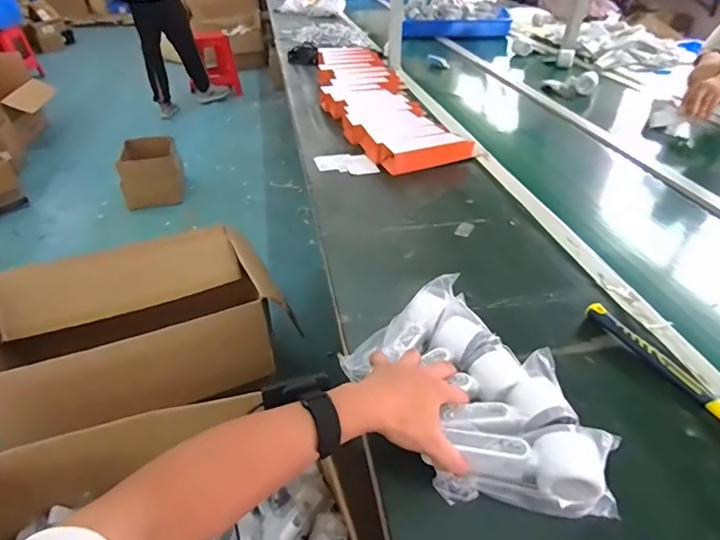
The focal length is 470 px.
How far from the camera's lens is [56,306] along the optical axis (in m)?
1.34

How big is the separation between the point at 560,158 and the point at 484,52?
2.220 feet

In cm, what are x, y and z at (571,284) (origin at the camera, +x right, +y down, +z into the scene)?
(32.1, 2.2, 73.3)

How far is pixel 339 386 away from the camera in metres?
0.47

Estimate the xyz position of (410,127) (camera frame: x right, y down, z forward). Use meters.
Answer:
(0.122, -0.347, 1.157)

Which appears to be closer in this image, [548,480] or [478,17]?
[548,480]

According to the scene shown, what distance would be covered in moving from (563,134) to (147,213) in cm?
205.4

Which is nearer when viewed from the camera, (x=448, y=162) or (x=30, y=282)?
(x=448, y=162)

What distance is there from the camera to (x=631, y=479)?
49.0 centimetres

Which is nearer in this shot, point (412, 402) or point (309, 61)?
point (412, 402)

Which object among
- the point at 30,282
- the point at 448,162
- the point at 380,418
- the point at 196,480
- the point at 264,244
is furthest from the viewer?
the point at 264,244

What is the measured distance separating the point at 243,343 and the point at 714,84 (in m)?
1.33

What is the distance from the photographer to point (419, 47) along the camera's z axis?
2245 mm

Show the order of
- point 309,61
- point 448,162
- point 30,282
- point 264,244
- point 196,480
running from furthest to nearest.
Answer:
point 264,244, point 309,61, point 30,282, point 448,162, point 196,480

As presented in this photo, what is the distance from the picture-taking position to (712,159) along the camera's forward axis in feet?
4.20

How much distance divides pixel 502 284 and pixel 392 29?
4.769 feet

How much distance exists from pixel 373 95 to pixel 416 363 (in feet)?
3.42

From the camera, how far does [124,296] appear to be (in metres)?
1.41

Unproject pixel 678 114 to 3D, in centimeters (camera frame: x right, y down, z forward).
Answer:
(79.9, -39.1, 122.3)

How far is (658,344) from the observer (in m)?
0.64

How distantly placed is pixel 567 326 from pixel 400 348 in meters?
0.27

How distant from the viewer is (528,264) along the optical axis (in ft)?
2.54

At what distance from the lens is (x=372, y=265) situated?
2.552 feet
